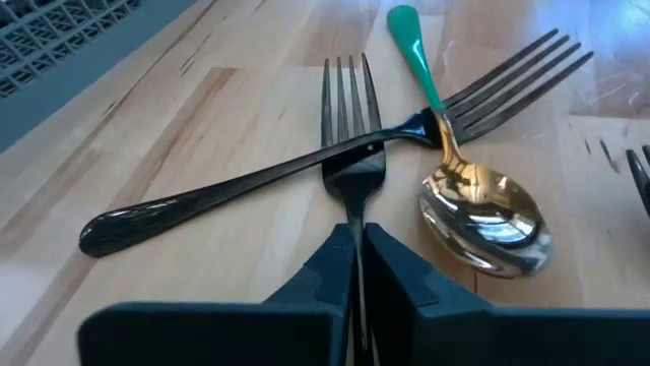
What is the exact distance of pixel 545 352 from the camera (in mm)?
34

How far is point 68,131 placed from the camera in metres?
0.136

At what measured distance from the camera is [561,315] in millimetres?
34

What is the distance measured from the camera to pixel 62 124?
0.458ft

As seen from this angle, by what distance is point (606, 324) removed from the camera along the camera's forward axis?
0.034 meters

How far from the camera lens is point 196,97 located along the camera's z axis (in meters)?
0.137

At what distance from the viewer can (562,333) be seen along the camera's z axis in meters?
0.034

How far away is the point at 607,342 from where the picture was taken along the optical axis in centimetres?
3.3

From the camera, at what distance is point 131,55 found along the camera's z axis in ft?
0.536
